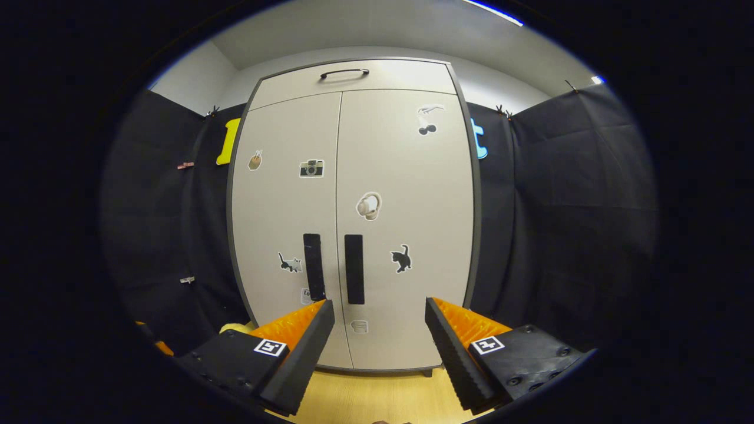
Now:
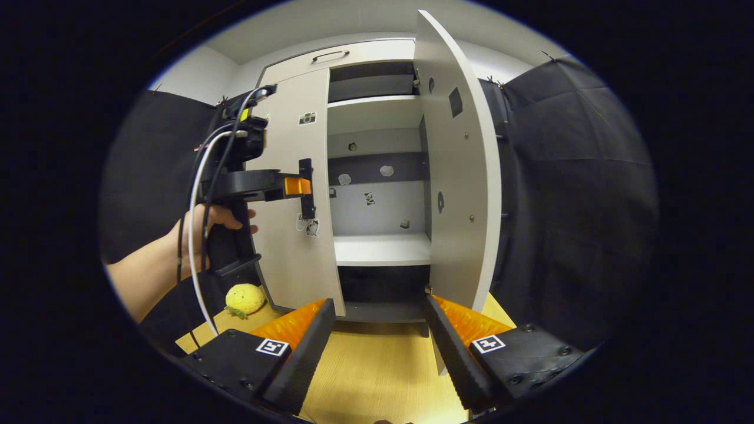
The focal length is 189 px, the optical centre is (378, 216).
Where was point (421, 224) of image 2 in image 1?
hidden
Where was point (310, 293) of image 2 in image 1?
hidden
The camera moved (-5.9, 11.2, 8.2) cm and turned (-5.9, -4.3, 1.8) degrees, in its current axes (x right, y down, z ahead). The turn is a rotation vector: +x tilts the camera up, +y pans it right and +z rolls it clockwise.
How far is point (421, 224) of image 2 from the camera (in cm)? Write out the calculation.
Same point in image 1: hidden, so can't triangulate
Depth ≈ 69.1 cm
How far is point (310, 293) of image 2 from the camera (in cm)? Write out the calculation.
Same point in image 1: hidden, so can't triangulate
Depth ≈ 43.1 cm
